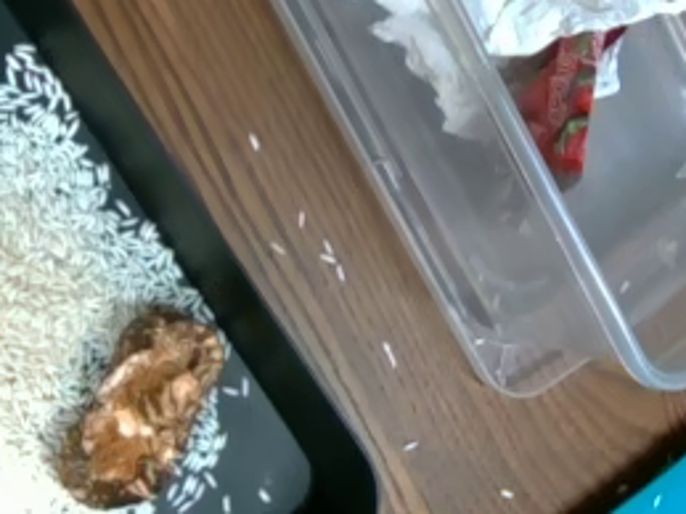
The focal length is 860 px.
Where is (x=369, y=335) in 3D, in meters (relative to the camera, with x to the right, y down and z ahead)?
(0.011, 0.030, 0.342)

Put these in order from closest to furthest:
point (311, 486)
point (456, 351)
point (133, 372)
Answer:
point (133, 372) < point (311, 486) < point (456, 351)

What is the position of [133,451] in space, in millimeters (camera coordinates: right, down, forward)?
(-68, 63, 290)

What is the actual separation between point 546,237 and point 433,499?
5.50 inches

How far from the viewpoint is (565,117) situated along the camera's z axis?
336 millimetres

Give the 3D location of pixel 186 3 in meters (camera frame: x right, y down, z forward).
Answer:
(-0.057, -0.094, 0.318)

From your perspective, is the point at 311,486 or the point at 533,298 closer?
the point at 311,486

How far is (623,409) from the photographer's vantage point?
0.389 m

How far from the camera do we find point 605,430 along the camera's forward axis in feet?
1.263

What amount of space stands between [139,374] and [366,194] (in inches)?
4.47

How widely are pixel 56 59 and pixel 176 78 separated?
0.137 ft

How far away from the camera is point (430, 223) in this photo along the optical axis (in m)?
0.349

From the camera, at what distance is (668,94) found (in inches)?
15.71

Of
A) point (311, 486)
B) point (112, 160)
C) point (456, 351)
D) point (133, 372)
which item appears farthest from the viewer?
point (456, 351)

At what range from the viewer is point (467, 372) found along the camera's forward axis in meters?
0.359

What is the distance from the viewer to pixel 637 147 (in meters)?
0.391

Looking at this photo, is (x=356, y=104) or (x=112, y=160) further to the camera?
(x=356, y=104)

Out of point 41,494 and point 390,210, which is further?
point 390,210

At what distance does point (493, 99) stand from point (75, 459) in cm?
17.5

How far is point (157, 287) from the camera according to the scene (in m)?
0.308

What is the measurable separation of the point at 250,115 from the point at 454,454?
0.159 metres

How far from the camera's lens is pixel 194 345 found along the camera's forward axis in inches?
11.62

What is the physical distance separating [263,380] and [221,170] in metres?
0.078
